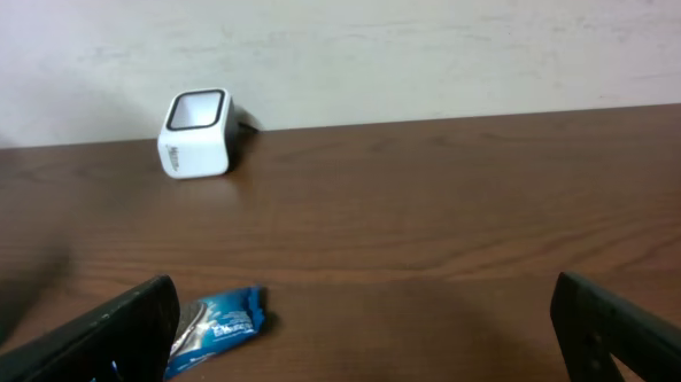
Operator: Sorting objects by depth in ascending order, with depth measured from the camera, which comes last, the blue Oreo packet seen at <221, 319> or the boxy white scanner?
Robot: the boxy white scanner
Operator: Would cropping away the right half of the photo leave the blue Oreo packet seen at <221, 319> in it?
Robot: yes
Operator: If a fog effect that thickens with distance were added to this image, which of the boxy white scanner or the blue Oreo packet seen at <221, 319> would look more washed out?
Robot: the boxy white scanner
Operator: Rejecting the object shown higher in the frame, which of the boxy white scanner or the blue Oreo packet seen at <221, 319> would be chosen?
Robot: the blue Oreo packet
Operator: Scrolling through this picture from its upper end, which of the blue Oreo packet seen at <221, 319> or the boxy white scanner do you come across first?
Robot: the boxy white scanner
